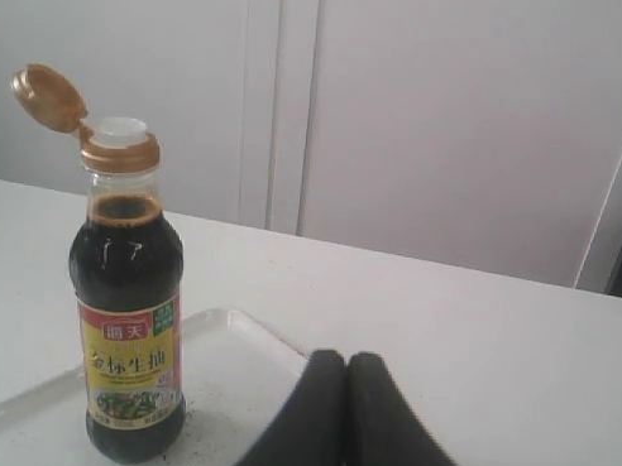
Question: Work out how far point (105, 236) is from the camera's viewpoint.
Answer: 35.9cm.

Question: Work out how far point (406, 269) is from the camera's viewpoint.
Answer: 70.2cm.

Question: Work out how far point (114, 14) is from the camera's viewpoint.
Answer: 114.2cm.

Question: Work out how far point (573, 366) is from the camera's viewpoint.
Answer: 57.6cm.

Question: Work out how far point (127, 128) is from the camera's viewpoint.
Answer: 35.5cm.

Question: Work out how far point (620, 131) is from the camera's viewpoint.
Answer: 98.3cm.

